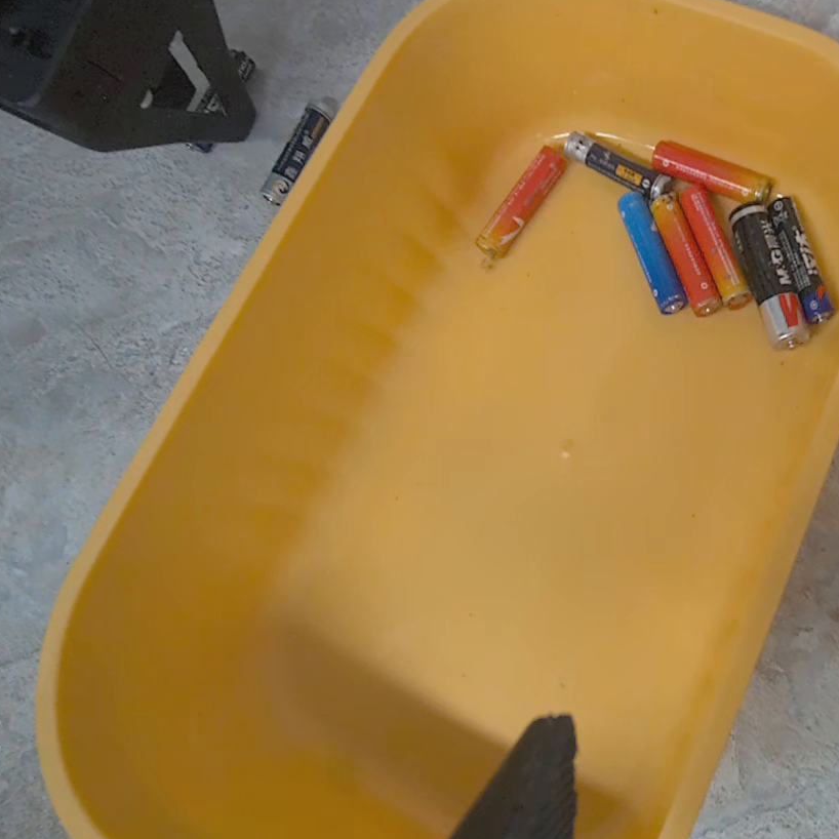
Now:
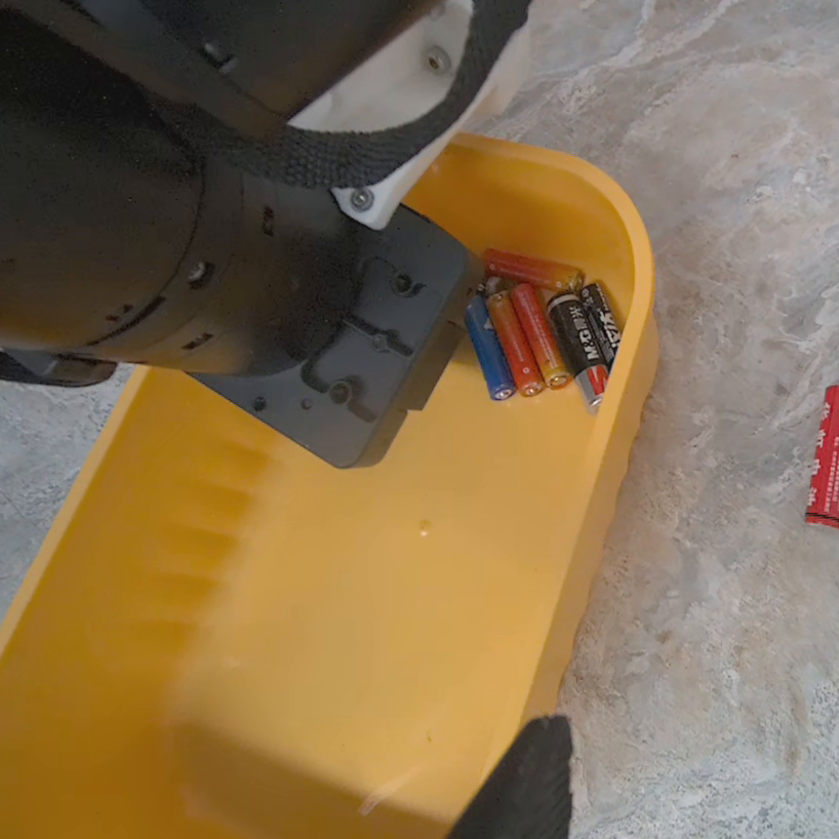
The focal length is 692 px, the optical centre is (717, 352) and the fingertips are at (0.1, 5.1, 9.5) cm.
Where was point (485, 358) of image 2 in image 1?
[651, 265]
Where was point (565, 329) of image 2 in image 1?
[754, 245]
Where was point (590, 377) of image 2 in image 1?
[782, 305]
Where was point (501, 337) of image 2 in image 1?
[669, 244]
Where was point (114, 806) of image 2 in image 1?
[214, 704]
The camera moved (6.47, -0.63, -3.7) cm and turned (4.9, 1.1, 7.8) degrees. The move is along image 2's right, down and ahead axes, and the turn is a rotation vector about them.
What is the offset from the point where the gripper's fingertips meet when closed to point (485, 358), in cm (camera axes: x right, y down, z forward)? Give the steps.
Same point in image 1: (651, 265)
Lens distortion: small
With the camera's turn undone = (651, 265) rotated by (-4.9, -1.1, -7.8) degrees = (631, 335)
Parallax in x = 631 - 485 = 146 px
Pixels from centre = 631 - 717 = -86 px
Depth = (focal length × move right - pixels from centre × move ahead) / parallax = (692 × 6.47 - (-86) × (-3.7)) / 146 = (4477.24 - 318.2) / 146 = 4159.04 / 146 = 28.5 cm
Right of the camera = (x - centre x) × depth / focal length = (485 - 717) × 28.5 / 692 = -9.6 cm
Down from the camera = (y - centre y) × depth / focal length = (358 - 352) × 28.5 / 692 = 0.2 cm
Offset = (right, down, depth) - fingertips = (-9.6, 0.2, 28.5) - (0.1, 5.1, 9.5) = (-9.7, -4.9, 19.0) cm
If I closed now, would that point be between the fingertips? no
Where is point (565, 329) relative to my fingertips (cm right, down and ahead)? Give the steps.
Same point in image 1: (754, 245)
Lens distortion: small
With the camera's turn undone = (754, 245) rotated by (-4.9, -1.1, -7.8) degrees = (730, 302)
Parallax in x = 730 - 565 = 165 px
Pixels from centre = 730 - 717 = 13 px
Depth = (focal length × move right - pixels from centre × move ahead) / parallax = (692 × 6.47 - 13 × (-3.7)) / 165 = (4477.24 - (-48.1)) / 165 = 4525.34 / 165 = 27.4 cm
Right of the camera = (x - centre x) × depth / focal length = (565 - 717) × 27.4 / 692 = -6.0 cm
Down from the camera = (y - centre y) × depth / focal length = (329 - 352) × 27.4 / 692 = -0.9 cm
Offset = (right, down, depth) - fingertips = (-6.0, -0.9, 27.4) - (0.1, 5.1, 9.5) = (-6.1, -6.0, 17.9) cm
If I closed now, would that point be between the fingertips? no
